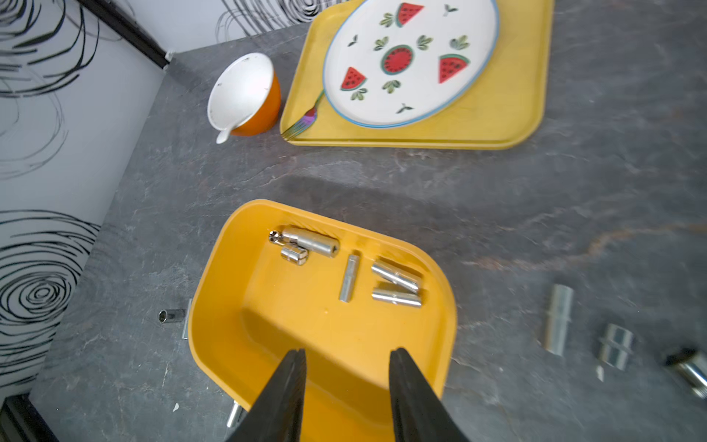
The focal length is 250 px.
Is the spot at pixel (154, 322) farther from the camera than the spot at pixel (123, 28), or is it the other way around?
The spot at pixel (123, 28) lies farther out.
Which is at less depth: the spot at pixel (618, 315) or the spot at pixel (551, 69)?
The spot at pixel (618, 315), it seems.
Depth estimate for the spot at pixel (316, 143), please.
I'd say 319 millimeters.
